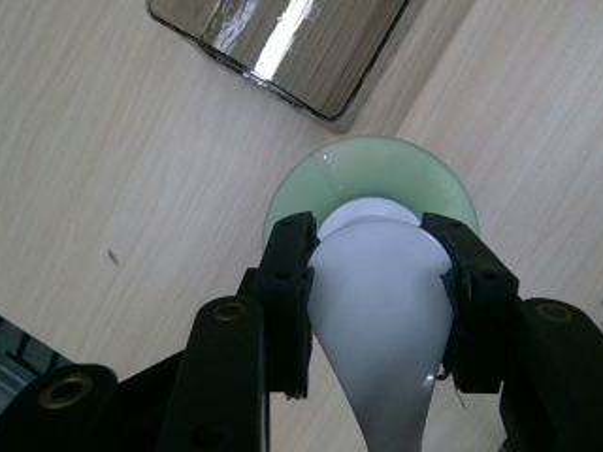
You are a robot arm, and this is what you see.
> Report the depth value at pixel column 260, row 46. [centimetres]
I'd estimate 34 centimetres.
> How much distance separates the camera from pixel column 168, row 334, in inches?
I'd say 15 inches.
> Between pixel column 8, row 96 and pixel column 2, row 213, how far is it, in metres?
The distance is about 0.11 metres.
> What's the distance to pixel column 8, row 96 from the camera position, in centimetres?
About 39 centimetres from the camera.
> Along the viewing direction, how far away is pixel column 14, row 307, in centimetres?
41 centimetres or so.
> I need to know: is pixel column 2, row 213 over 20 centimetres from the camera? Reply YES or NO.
YES
